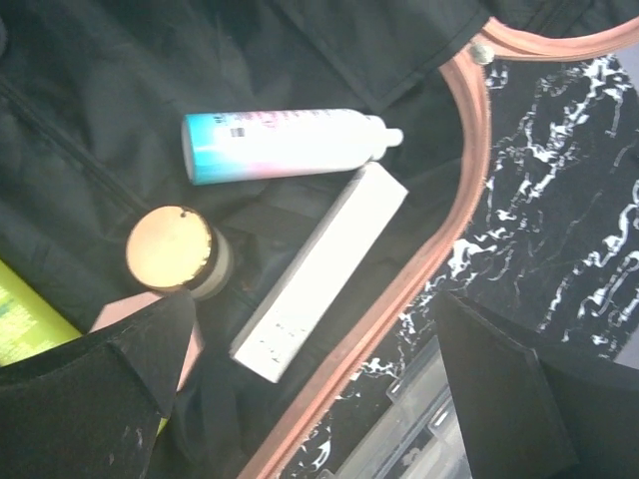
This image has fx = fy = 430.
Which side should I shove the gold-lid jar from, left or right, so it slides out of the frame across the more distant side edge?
left
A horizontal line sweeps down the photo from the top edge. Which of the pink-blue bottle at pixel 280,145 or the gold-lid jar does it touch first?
the pink-blue bottle
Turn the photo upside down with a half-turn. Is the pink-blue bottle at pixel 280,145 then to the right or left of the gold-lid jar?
left
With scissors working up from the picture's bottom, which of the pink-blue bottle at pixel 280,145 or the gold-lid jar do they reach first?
the gold-lid jar
